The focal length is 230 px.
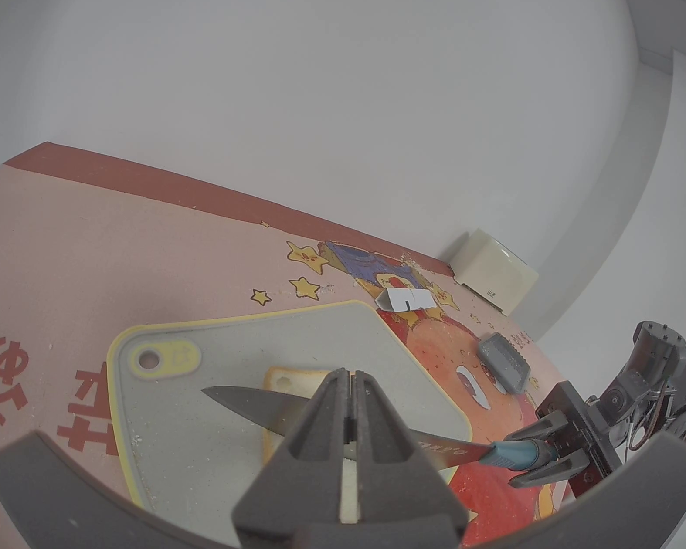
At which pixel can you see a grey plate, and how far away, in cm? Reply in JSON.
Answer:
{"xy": [503, 360], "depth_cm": 35.7}

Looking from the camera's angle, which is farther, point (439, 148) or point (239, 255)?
point (439, 148)

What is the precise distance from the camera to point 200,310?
0.537ft

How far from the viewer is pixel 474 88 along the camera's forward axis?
369 millimetres

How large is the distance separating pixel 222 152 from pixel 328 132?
187 millimetres

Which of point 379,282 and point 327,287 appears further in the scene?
point 379,282

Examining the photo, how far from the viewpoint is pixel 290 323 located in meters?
0.201

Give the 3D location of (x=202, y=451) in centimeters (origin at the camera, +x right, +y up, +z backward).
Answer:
(-7.4, -9.6, -9.3)

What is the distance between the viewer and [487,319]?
500 millimetres

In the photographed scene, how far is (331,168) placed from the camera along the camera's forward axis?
1.329ft

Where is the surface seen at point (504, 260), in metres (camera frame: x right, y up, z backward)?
(0.450, 0.033, -0.555)

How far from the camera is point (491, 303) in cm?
61.9

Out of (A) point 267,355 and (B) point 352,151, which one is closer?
(A) point 267,355

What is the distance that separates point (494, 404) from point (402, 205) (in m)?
0.435

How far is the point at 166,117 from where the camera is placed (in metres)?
0.248

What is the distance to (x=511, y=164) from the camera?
54.4 cm

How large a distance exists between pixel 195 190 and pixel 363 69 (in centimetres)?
34.6

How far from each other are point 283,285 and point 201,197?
0.660 ft
